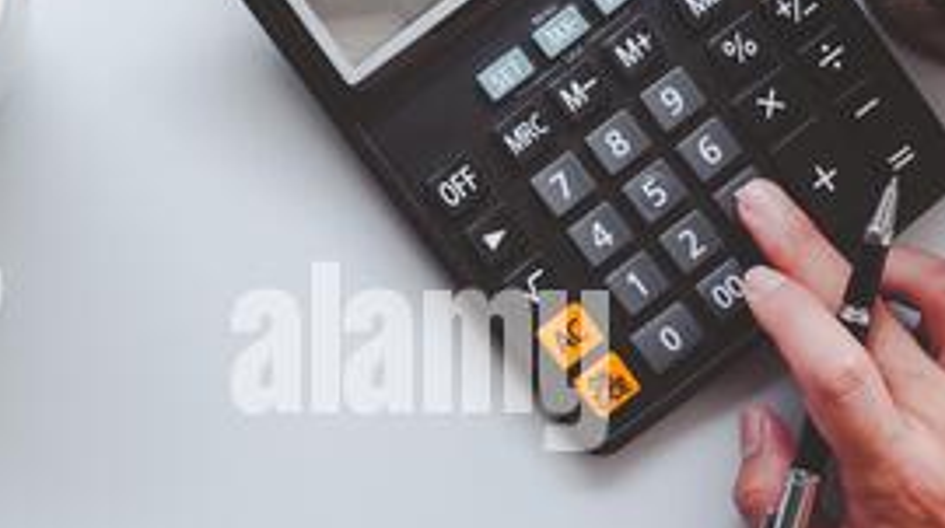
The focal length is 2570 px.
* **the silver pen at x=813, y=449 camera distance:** 77.0 cm
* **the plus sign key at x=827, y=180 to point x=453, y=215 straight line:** 11.4 cm
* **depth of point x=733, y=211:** 77.0 cm
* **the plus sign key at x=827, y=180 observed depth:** 77.3 cm
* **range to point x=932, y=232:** 79.2 cm
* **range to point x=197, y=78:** 77.3 cm
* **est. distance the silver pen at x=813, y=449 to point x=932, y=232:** 8.0 cm
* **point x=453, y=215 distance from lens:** 76.1 cm
